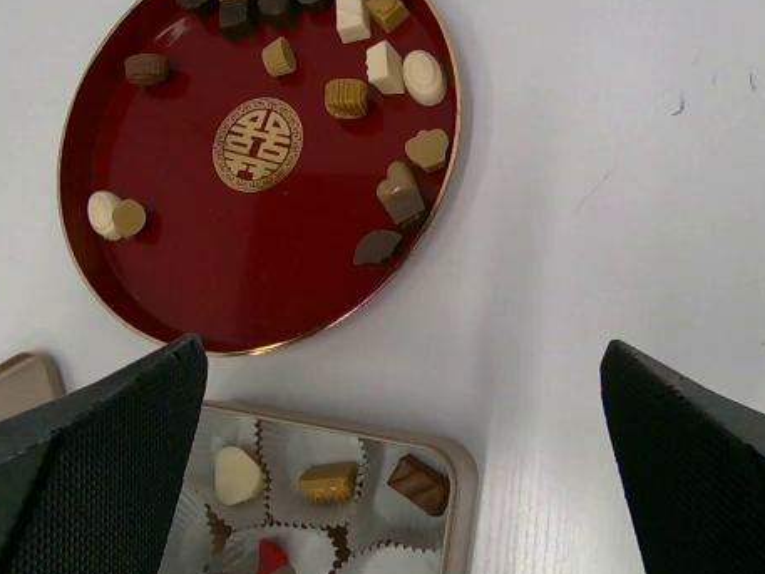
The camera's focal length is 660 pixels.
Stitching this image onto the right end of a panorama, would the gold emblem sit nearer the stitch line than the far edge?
yes
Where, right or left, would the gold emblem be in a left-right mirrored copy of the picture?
right
